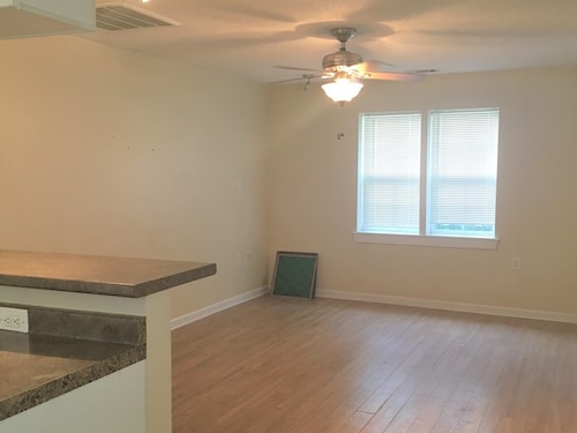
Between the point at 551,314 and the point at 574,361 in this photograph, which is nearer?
the point at 574,361

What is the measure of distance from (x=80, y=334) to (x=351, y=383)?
2453mm

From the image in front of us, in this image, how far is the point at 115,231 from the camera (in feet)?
14.9

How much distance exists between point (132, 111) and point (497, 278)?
12.2ft

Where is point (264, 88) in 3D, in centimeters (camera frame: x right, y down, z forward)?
(-26, -141, 652)

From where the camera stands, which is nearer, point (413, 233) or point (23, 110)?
point (23, 110)

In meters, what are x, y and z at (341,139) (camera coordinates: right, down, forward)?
(0.56, -0.83, 6.31)

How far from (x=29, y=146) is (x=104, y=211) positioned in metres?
0.80

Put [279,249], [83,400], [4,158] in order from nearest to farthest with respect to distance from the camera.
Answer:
[83,400] < [4,158] < [279,249]

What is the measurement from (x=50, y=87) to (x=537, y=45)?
3509 millimetres

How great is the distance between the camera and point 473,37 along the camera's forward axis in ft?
13.6

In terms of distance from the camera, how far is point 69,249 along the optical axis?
4152 mm

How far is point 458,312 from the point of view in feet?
19.1

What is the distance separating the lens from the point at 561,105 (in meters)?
5.37

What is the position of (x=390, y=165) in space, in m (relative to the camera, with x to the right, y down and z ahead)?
(1.07, -0.53, 6.18)

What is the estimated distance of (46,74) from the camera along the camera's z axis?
3905mm

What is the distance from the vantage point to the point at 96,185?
14.3 ft

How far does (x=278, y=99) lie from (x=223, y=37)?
240cm

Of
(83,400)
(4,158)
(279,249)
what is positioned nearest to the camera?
(83,400)

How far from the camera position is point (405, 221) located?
617cm

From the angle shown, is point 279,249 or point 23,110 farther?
point 279,249

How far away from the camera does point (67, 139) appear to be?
13.5 ft

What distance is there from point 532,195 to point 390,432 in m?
3.26
